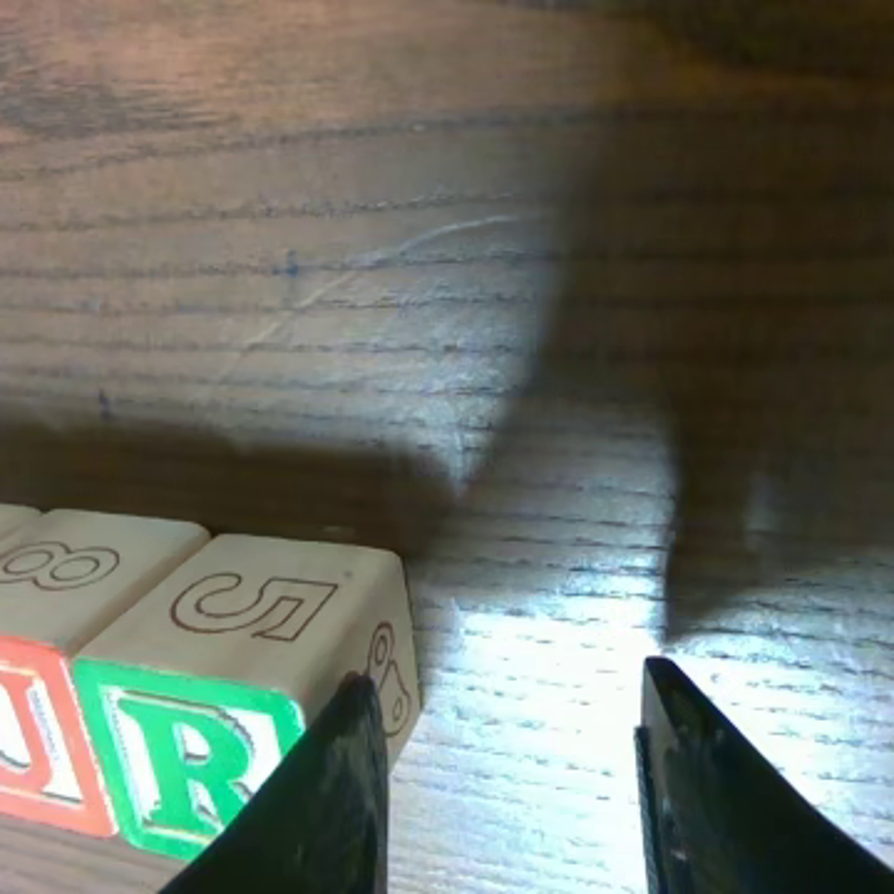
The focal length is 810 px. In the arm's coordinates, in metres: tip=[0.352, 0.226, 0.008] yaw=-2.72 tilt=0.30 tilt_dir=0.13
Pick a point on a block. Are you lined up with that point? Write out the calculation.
Block: at (224, 659)
Spot straight below the gripper: (524, 656)
Offset right in the picture ≈ -0.026 m
Offset up in the picture ≈ 0.013 m
Picture right, in the arm's axes = (cos(yaw), sin(yaw)) = (cos(-2.72), sin(-2.72)) = (-0.912, -0.409)
Picture up, in the arm's axes = (-sin(yaw), cos(yaw)) = (0.409, -0.912)
Move = offset right · picture right + offset up · picture up = -0.026 · (-0.912, -0.409) + 0.013 · (0.409, -0.912) = (0.029, -0.001) m
Target = tip + move = (0.352, 0.226) + (0.029, -0.001) = (0.381, 0.225) m
Length of the move = √(0.029² + (-0.001)²) = 0.029 m
Lined up (within 0.02 m)? 0.029 ≥ 0.02, so no
